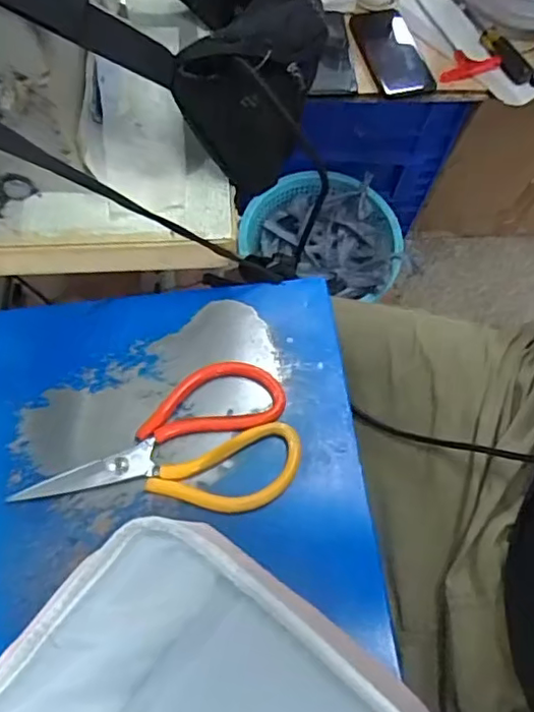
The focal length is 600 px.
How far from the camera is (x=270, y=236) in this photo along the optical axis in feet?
3.445

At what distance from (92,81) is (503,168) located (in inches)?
33.90

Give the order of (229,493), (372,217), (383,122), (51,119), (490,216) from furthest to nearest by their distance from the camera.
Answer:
1. (490,216)
2. (372,217)
3. (383,122)
4. (229,493)
5. (51,119)

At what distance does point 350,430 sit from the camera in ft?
1.471

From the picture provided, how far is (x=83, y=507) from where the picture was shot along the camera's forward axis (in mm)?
421

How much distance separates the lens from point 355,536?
43.2 cm

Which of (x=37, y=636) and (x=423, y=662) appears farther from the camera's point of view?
(x=423, y=662)

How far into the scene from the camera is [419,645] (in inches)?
19.07

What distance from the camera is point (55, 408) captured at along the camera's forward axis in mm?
440

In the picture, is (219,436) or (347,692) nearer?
(347,692)

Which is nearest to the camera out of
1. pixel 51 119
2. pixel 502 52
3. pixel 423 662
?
pixel 51 119

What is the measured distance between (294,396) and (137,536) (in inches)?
5.76

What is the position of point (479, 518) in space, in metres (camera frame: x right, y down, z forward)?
(0.162, 0.122, 0.468)

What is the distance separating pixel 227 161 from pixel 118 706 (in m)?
0.351

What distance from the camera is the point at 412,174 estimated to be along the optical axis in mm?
1052

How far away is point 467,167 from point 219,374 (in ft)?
2.625

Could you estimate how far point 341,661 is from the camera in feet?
1.264

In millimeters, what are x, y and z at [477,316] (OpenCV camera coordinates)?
(427, -80, 1217)

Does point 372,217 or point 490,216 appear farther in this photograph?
point 490,216

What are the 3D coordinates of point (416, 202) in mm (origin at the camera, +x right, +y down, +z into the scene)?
(288, -295, 1141)

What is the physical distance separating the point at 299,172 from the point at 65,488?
74.8 centimetres

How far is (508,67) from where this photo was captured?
0.792 meters

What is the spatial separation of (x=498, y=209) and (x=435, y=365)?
79.1cm
